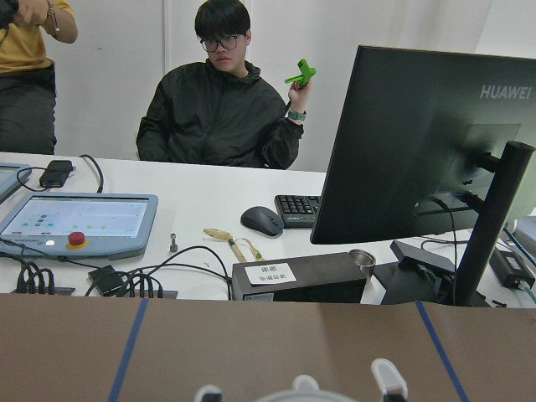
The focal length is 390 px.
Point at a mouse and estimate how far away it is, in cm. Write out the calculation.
Position in the image: (261, 219)
Opposite edges: (244, 212), (282, 227)
Size in pixels = √((282 - 244)² + (227 - 212)²) = 41 px
Physical size ≈ 9.7 cm
Depth = focal length · physical size / size in pixels = 390 · 9.7 / 41 = 92.3 cm
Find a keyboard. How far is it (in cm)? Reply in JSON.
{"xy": [296, 209], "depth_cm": 96.9}
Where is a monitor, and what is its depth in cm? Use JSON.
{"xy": [430, 119], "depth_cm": 56.2}
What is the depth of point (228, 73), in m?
1.455
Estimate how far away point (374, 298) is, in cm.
74.0
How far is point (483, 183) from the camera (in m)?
0.677
